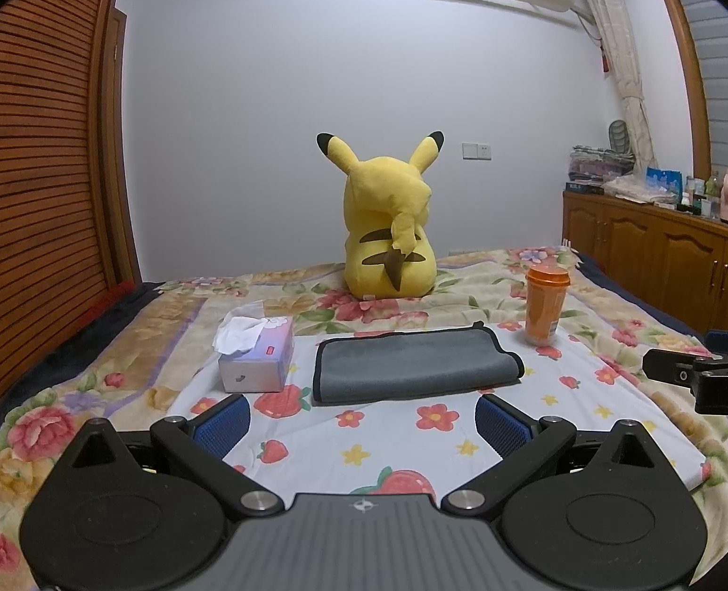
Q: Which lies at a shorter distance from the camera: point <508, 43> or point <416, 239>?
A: Point <416, 239>
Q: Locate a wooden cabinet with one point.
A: <654, 254>
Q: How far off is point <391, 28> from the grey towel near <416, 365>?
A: 189.2 cm
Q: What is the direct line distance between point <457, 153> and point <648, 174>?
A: 112.4 cm
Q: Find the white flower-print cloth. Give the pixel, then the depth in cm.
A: <408, 442>, 38.1 cm
